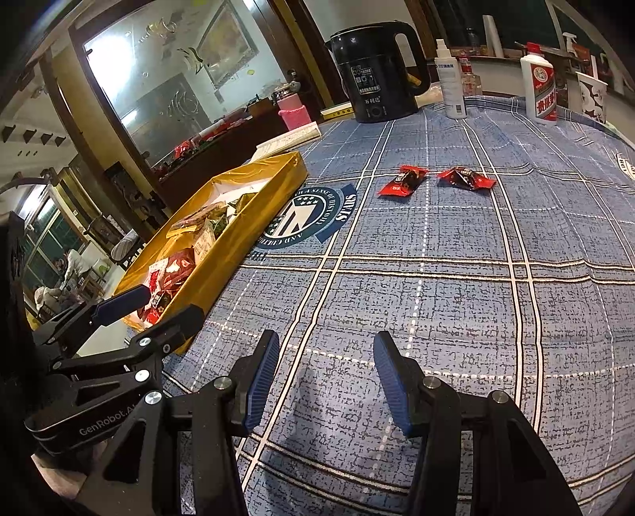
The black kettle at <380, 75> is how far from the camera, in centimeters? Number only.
37.3
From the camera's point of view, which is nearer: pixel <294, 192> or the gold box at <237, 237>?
gold box at <237, 237>
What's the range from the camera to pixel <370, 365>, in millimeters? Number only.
138
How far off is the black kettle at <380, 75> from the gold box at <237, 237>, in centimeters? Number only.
44.4
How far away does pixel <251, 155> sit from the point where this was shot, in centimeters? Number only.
135.3
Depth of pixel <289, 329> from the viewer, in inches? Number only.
7.0
